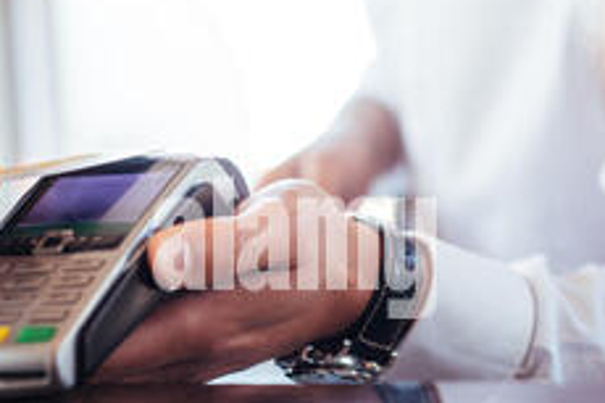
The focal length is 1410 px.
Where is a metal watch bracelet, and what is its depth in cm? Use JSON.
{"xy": [372, 322], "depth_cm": 73.3}
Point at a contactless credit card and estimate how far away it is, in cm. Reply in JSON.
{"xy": [35, 169], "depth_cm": 68.0}
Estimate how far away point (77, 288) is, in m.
0.603
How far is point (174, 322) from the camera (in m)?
0.644
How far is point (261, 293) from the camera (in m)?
0.675
